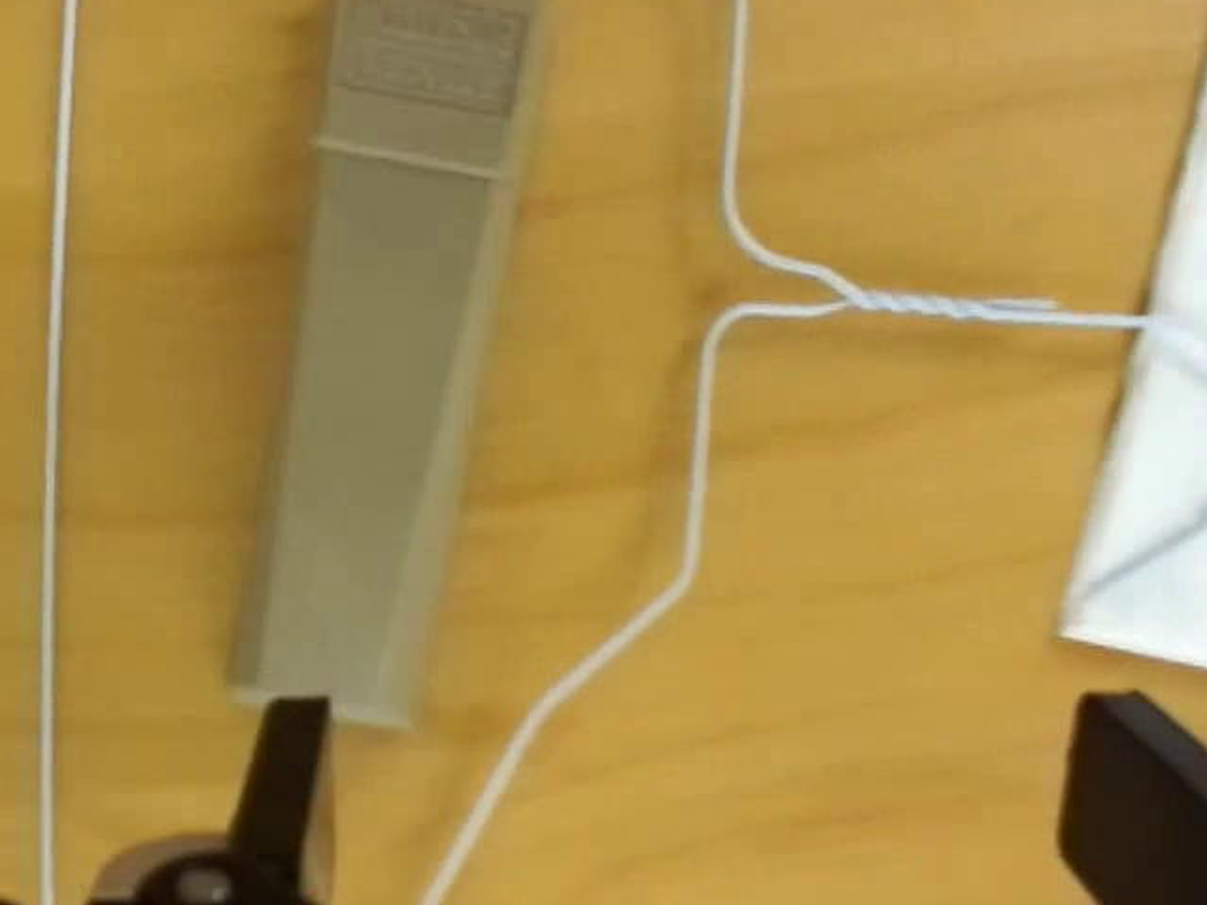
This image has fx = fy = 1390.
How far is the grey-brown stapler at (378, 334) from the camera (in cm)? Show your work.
Real span ≈ 3.4 cm
Opposite edges: (295, 322), (482, 350)
Apparent span = √((482 - 295)² + (350 - 322)²) = 189 px
Depth = focal length × real span / apparent span = 1390 × 3.4 / 189 = 25.0 cm
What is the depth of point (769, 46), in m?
0.26
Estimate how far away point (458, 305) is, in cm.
24.5
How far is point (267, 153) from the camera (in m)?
0.26
